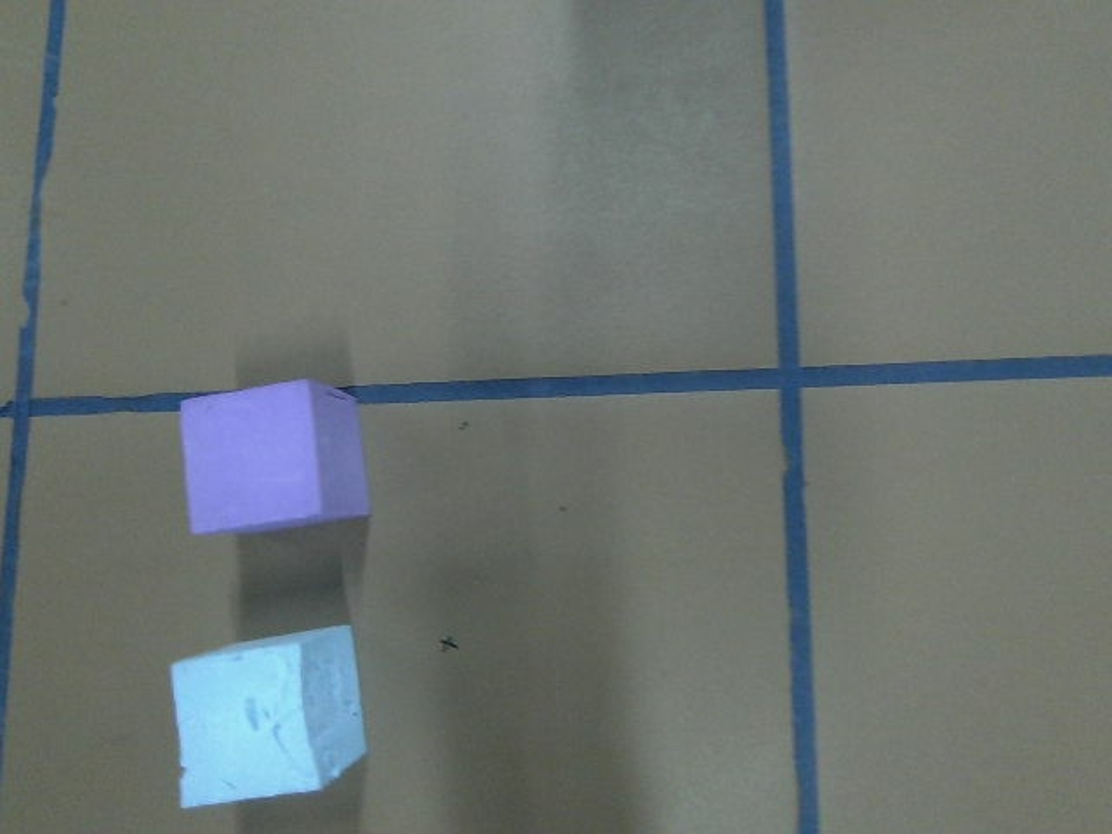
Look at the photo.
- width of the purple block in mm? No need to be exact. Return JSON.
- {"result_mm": 79}
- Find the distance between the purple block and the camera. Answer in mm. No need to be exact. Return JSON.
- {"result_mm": 354}
